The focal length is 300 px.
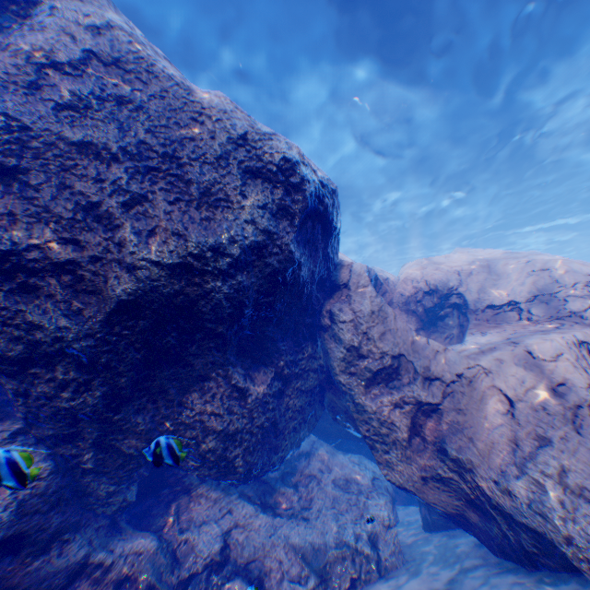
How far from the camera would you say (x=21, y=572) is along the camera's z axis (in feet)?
9.82

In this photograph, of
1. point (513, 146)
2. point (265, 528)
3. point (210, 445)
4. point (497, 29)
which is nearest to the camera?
point (210, 445)

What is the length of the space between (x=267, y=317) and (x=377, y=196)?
47.3 ft

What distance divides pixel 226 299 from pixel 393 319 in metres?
2.94

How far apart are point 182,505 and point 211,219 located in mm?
4521

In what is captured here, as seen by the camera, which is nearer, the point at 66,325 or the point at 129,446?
the point at 66,325

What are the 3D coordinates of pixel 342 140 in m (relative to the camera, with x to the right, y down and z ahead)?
(1.98, -6.45, 12.33)

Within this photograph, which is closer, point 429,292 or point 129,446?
point 129,446

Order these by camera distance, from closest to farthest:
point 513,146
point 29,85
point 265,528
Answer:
1. point 29,85
2. point 265,528
3. point 513,146

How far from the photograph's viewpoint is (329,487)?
5902 millimetres

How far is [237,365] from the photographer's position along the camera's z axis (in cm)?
448

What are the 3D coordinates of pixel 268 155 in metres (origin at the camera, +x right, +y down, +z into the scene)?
(-0.34, -1.81, 3.82)

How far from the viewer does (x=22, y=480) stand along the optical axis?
2016mm

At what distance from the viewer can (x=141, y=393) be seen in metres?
3.57

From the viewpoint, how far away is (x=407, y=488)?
4465 mm

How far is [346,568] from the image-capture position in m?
4.58

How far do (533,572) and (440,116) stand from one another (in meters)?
13.0

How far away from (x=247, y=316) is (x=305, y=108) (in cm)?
966

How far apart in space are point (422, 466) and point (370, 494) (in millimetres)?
1999

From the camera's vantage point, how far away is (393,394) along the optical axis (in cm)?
477

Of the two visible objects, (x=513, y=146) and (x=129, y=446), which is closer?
(x=129, y=446)

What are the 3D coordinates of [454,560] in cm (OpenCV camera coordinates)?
(228, 378, 421)

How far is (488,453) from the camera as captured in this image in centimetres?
387
